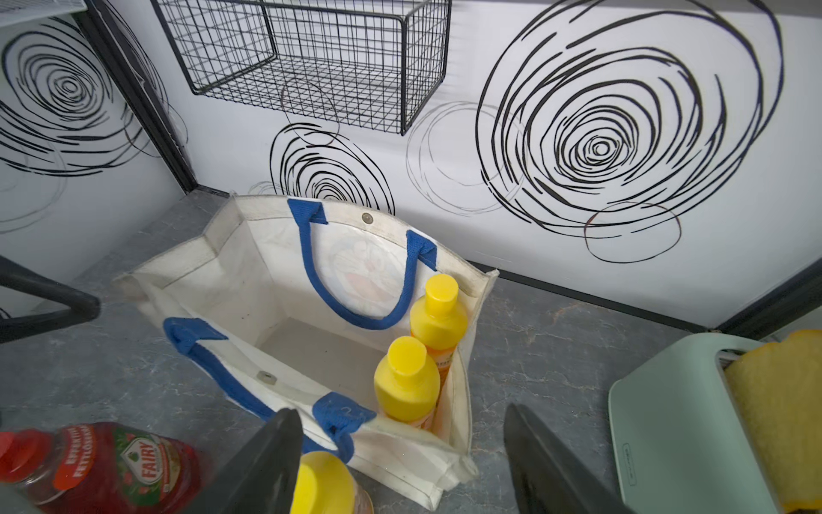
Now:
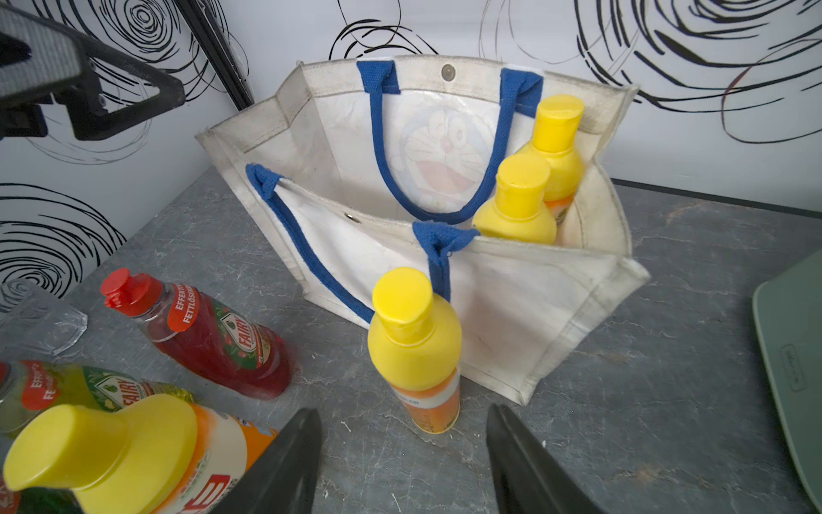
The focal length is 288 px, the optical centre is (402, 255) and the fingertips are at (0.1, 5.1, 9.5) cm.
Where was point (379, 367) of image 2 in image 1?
out of view
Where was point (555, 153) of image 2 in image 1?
[440, 318]
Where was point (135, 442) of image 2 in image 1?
out of view
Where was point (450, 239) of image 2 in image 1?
[342, 426]
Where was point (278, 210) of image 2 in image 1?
[198, 359]
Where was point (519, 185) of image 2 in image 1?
[402, 372]
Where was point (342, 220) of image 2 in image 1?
[257, 381]
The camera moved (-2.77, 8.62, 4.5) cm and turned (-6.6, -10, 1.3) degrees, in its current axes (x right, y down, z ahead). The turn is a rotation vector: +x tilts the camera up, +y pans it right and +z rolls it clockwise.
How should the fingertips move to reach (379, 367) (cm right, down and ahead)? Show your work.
Match in image 1: out of view, so can't triangulate
Depth by eye ≈ 15.4 cm
Right of the camera ≈ -1.3 cm
Down from the camera ≈ 5.6 cm
From the fingertips = (right, down, depth) - fingertips = (-1.3, 5.6, 15.4) - (0.1, 5.1, 9.5) = (-1.4, 0.5, 5.9) cm
Is that point where the fingertips would close? no
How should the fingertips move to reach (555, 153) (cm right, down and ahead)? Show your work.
Match in image 1: (440, 318)
Lens distortion: small, but non-square pixels can throw off triangulation
Depth by eye ≈ 19.8 cm
Right of the camera ≈ 10.6 cm
Down from the camera ≈ -6.6 cm
From the fingertips = (right, down, depth) - fingertips = (10.6, -6.6, 19.8) - (0.1, 5.1, 9.5) = (10.5, -11.7, 10.3) cm
Is that point where the fingertips would close? no
